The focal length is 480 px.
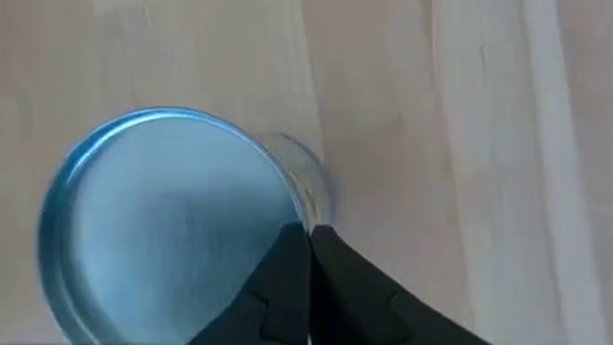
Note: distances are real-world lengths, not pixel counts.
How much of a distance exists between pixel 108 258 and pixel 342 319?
7.0 cm

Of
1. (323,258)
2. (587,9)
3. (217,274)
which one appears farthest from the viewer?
(587,9)

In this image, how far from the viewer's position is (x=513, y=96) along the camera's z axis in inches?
7.49

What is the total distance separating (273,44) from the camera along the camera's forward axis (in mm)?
197

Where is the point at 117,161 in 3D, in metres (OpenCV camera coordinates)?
(-0.046, -0.003, 0.111)

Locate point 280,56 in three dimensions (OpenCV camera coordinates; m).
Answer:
(-0.011, -0.048, 0.197)

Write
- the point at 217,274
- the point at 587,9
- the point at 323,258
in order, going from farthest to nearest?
the point at 587,9 > the point at 217,274 > the point at 323,258

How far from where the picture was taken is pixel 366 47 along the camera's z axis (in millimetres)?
194

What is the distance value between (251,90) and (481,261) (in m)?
0.114

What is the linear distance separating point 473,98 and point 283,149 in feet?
0.252

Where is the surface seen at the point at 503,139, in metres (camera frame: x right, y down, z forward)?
(0.075, -0.013, 0.191)

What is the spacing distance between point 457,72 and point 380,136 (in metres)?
0.038

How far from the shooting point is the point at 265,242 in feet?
0.354

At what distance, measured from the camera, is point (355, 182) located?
0.644 ft

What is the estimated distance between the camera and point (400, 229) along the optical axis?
0.641 ft

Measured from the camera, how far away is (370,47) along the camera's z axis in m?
0.194

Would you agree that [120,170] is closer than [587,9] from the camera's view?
Yes

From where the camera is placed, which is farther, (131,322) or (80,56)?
(80,56)

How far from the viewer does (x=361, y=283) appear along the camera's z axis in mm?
75

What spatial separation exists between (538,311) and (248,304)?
16.3cm

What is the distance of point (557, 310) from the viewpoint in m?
0.192

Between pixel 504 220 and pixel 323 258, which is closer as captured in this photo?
pixel 323 258
